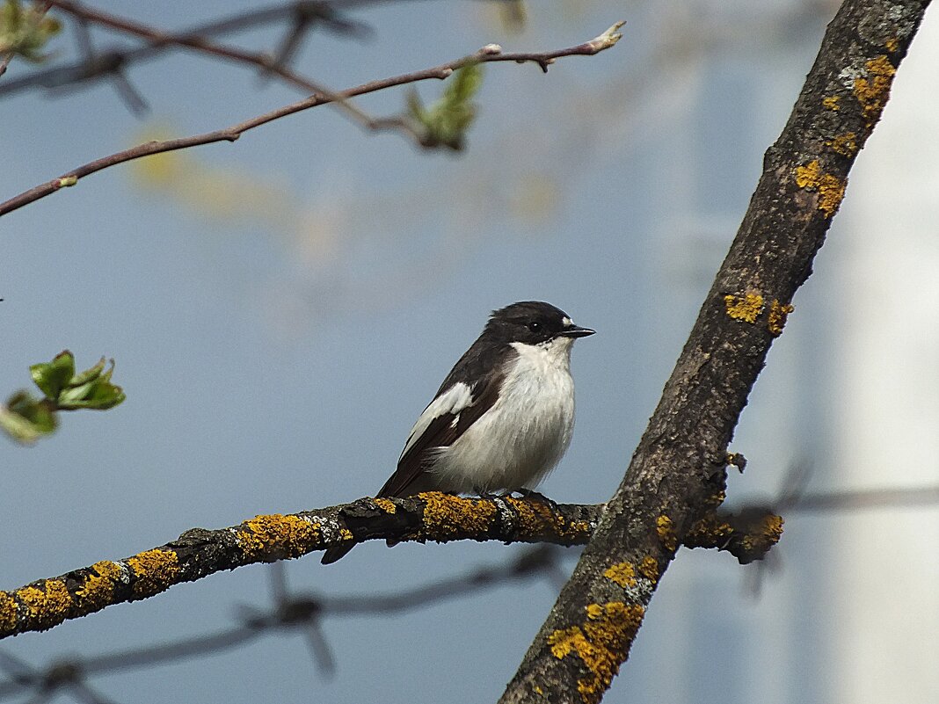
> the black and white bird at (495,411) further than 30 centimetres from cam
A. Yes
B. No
A. Yes
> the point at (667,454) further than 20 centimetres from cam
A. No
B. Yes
B. Yes
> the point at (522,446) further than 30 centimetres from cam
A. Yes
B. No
A. Yes
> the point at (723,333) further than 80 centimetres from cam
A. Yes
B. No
B. No
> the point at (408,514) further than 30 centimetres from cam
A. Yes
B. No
A. Yes
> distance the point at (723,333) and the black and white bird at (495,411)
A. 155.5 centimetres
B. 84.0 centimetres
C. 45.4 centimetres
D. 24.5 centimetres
D. 24.5 centimetres
